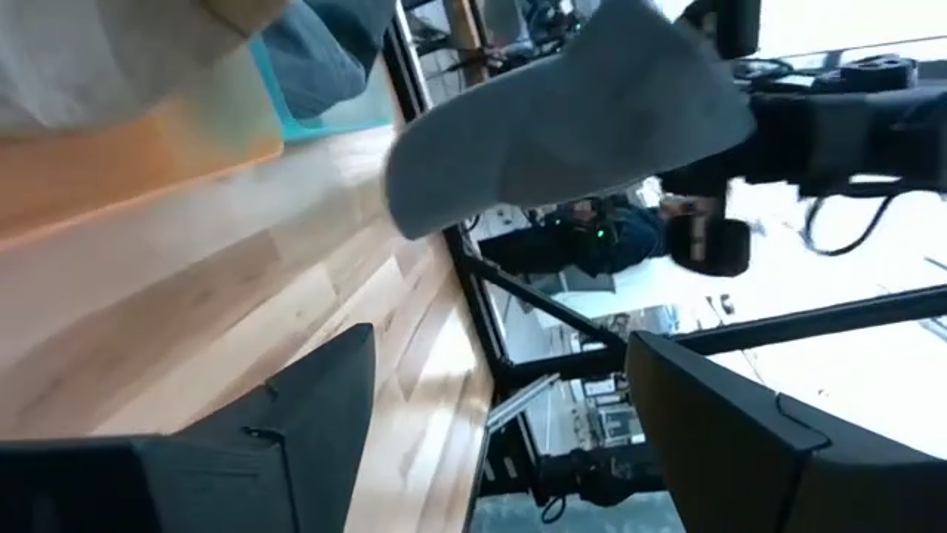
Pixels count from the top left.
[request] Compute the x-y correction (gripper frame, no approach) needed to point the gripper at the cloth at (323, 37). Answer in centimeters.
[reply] left by 13 cm, up by 10 cm
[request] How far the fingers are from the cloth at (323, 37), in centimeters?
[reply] 35 cm
